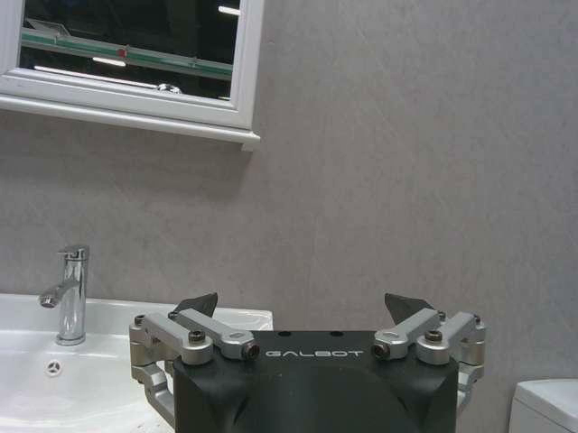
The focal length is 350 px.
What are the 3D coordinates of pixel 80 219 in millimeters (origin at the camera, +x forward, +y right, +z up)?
(756, -436, 0)

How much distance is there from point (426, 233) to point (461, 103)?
0.356 metres

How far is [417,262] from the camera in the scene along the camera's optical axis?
0.902 m

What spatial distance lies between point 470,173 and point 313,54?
511 millimetres

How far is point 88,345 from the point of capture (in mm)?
689

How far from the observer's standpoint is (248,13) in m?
0.697

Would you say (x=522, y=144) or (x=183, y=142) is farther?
(x=522, y=144)

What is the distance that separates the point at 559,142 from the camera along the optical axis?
0.972 metres

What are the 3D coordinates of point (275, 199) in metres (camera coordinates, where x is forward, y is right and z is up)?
(0.830, -0.018, 0.047)

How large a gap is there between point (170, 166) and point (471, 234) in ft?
2.572

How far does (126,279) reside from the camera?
0.777 meters

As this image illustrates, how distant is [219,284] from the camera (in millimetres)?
813

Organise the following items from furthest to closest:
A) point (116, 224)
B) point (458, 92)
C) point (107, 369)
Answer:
point (458, 92), point (116, 224), point (107, 369)

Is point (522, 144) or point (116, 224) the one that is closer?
point (116, 224)

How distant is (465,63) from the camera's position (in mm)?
918

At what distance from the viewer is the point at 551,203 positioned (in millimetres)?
970

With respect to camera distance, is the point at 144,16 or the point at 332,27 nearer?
the point at 144,16

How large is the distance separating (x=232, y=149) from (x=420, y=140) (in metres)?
0.479

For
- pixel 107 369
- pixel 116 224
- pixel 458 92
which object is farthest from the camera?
pixel 458 92

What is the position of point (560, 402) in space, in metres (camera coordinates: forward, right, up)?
(0.831, 0.664, -0.437)

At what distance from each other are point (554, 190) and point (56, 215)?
4.161 ft

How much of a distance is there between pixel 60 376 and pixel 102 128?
49.9 centimetres

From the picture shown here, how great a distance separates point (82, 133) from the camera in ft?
2.465
